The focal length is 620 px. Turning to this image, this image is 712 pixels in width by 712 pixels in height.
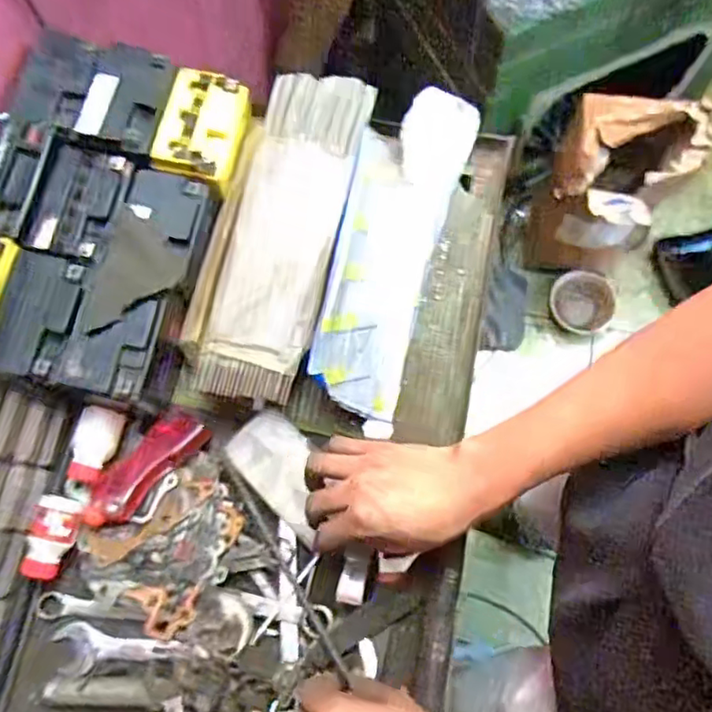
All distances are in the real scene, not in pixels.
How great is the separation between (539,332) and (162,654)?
105.0 centimetres

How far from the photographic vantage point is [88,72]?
1.942 ft

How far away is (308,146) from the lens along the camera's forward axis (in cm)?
59.2

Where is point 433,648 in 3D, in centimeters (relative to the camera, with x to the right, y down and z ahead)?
(6.6, 24.8, 52.3)

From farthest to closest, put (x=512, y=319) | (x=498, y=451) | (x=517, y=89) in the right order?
(x=512, y=319), (x=517, y=89), (x=498, y=451)

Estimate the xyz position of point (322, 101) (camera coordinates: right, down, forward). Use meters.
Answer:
(-0.033, -0.250, 0.606)

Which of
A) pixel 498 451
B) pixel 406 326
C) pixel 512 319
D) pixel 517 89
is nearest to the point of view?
pixel 498 451

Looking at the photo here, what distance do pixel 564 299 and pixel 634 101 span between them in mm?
435

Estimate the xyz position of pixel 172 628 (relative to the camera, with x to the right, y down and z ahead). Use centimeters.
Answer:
(-14.8, 22.1, 49.9)

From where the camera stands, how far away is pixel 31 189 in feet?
1.804

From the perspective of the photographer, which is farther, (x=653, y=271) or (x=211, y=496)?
(x=653, y=271)

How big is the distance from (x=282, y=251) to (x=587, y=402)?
0.304 m

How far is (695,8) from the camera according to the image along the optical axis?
3.603 feet

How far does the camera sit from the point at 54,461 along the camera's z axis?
0.542 m

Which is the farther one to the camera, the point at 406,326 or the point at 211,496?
the point at 406,326

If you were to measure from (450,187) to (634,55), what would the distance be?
70.5 centimetres

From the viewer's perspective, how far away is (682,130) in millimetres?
1012

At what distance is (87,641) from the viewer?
0.537 metres

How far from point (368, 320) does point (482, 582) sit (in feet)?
2.663

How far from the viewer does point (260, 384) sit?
21.27 inches

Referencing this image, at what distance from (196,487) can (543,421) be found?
12.38 inches

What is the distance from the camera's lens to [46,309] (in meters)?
0.521

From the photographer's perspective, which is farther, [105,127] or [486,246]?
[486,246]
